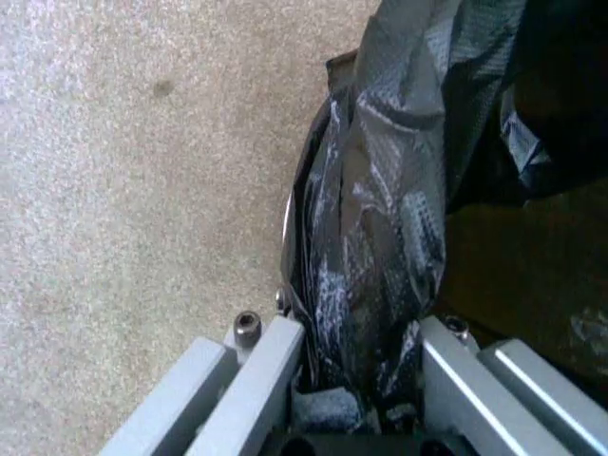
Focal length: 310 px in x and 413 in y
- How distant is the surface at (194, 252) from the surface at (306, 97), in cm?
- Close to 17.4 centimeters.
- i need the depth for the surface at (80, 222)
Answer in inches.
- About 11.4 inches.
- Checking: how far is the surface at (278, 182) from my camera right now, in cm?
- 33.8 centimeters, roughly.
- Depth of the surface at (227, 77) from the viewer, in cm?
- Roughly 31.9 centimeters.
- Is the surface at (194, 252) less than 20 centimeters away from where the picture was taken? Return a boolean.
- False
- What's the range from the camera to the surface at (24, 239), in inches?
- I'd say 11.0 inches.
